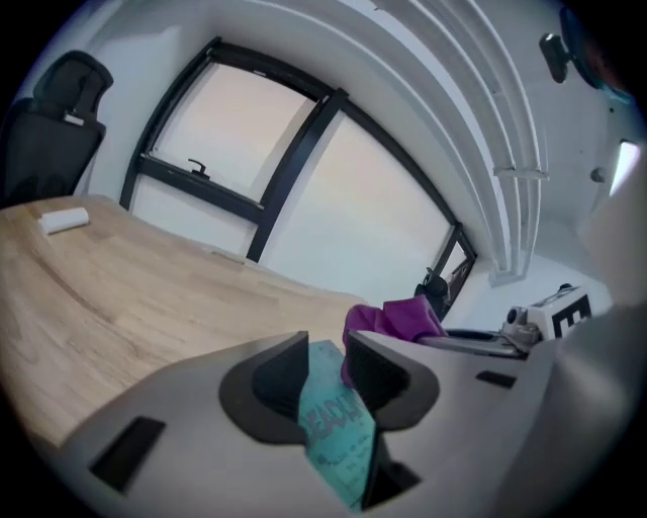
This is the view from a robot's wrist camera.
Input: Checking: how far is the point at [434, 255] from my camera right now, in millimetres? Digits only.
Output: 1417
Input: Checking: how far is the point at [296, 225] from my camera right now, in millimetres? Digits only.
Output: 900
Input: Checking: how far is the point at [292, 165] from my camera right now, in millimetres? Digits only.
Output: 701
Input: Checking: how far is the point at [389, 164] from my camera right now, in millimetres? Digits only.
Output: 960
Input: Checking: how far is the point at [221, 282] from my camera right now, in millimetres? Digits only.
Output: 338
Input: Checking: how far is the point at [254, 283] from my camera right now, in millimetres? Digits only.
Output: 418
